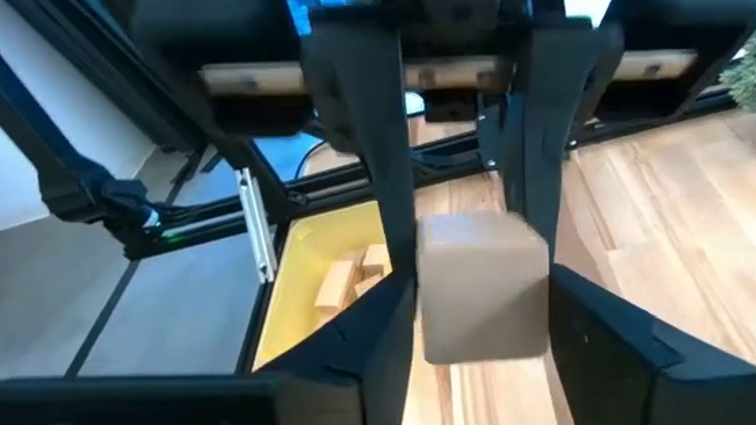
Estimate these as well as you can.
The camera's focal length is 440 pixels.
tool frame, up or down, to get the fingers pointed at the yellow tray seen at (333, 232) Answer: down
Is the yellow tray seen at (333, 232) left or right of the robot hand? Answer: left
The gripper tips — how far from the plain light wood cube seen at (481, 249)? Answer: ~1.7 cm
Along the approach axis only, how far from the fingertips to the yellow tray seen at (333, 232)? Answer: ~39.3 cm
